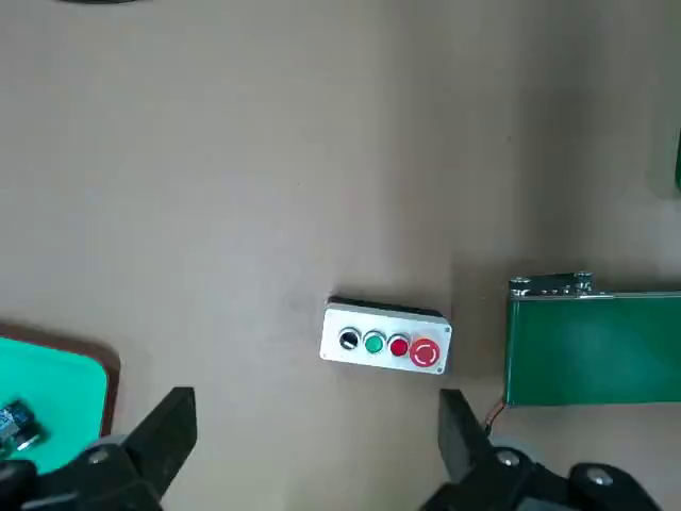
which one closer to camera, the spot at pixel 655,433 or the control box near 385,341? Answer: The control box near 385,341.
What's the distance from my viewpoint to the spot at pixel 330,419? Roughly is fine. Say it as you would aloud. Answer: Sixty-four centimetres.
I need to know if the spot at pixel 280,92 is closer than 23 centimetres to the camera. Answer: No.
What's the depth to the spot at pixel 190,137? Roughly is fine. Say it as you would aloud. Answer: Fifty-seven centimetres.
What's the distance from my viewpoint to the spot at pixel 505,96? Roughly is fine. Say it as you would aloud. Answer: Fifty-six centimetres.
